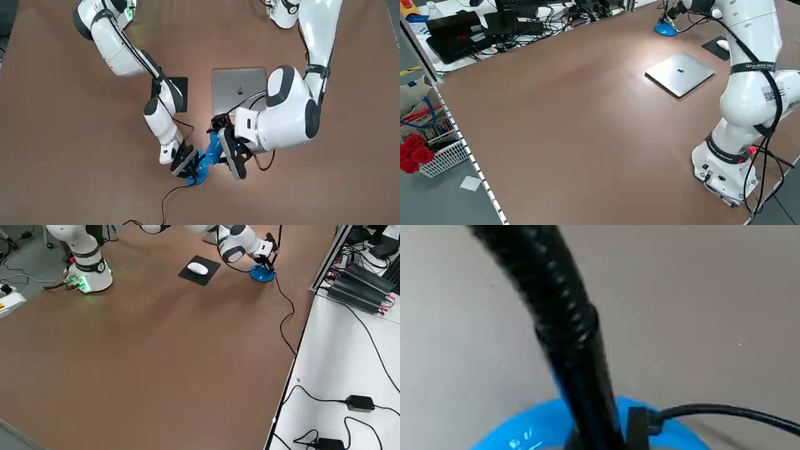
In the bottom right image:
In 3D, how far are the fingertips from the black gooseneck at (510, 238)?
My estimate: 119 millimetres.
